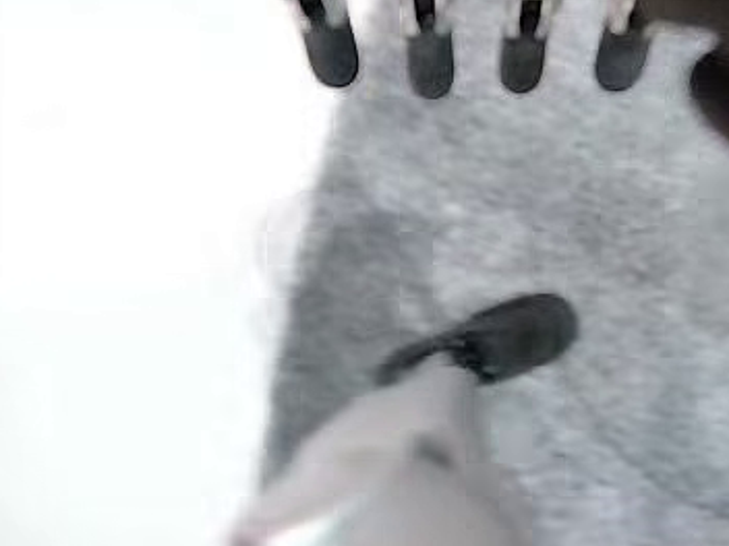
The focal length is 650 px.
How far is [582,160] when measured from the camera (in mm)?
604

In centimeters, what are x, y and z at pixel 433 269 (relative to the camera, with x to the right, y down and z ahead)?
(6.9, -0.5, 63.0)

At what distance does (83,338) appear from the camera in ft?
2.244

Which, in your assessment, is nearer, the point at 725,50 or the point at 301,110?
the point at 725,50

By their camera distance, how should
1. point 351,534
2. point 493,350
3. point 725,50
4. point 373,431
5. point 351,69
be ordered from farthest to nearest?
point 493,350
point 373,431
point 351,534
point 351,69
point 725,50

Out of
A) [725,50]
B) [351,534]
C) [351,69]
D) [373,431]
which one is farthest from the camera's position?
[373,431]

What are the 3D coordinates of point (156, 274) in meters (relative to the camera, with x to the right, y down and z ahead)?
(-0.196, -0.002, 0.673)

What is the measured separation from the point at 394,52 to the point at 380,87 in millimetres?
38

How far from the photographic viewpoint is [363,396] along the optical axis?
64.3 centimetres

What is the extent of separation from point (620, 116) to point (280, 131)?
13.28 inches

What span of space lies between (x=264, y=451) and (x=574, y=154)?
0.420 meters

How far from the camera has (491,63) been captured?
61.6 centimetres

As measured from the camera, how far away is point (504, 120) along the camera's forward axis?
2.018 ft

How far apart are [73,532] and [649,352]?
0.577 m

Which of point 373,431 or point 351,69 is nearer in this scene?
point 351,69

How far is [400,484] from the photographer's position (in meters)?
0.250

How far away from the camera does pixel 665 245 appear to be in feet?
1.952

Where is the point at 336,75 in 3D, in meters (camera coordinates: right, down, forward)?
(-0.008, -0.057, 0.185)

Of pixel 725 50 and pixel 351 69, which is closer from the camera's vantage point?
pixel 725 50

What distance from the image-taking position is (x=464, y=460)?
0.285m

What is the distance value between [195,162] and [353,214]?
0.162 m

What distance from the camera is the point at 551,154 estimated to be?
60.8 cm

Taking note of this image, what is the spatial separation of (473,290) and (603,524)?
259 mm
